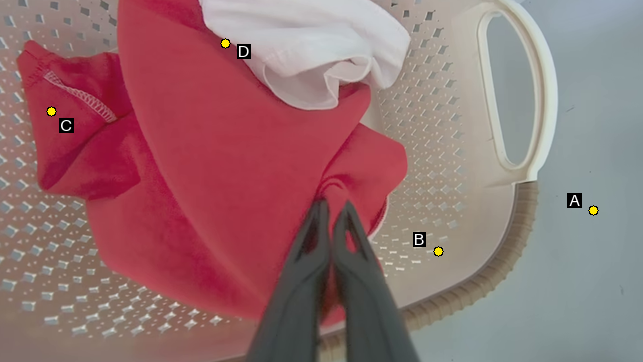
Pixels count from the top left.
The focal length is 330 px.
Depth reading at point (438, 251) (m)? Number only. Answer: 0.222
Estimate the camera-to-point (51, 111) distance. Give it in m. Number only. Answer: 0.199
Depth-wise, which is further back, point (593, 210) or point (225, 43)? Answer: point (593, 210)
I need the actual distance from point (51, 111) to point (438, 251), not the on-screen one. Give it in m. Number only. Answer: 0.260
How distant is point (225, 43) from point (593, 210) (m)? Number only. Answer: 0.531
